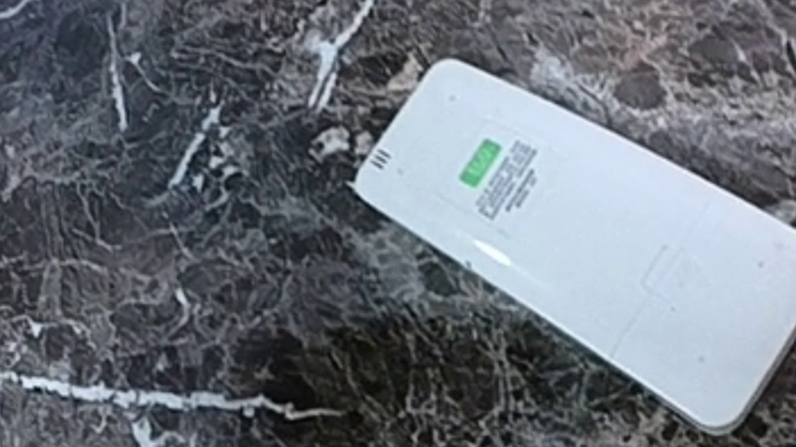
- the long white plastic remote control at (670, 275) depth: 18.7cm
- gripper opening for the long white plastic remote control at (670, 275): 5.2cm
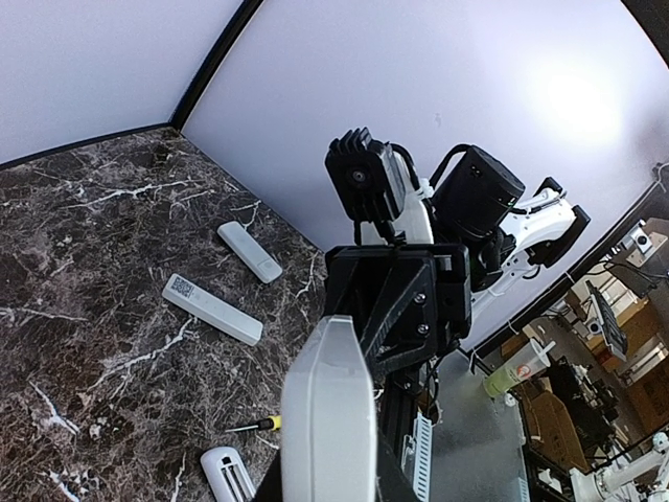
- the white remote at (189, 297) depth: 45.3cm
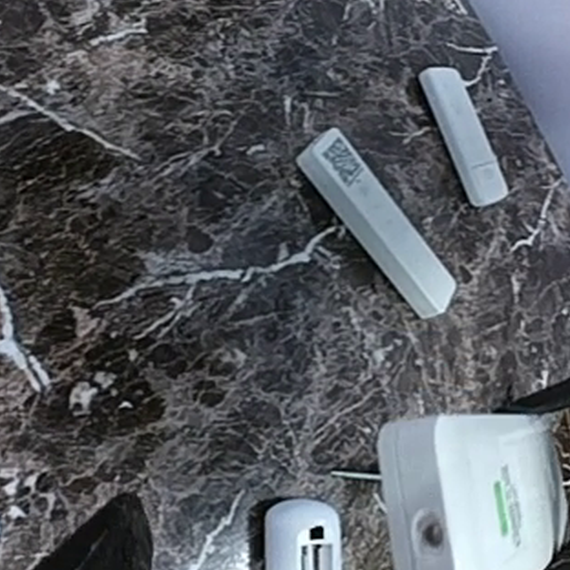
- the white remote at (340, 174) depth: 41.2cm
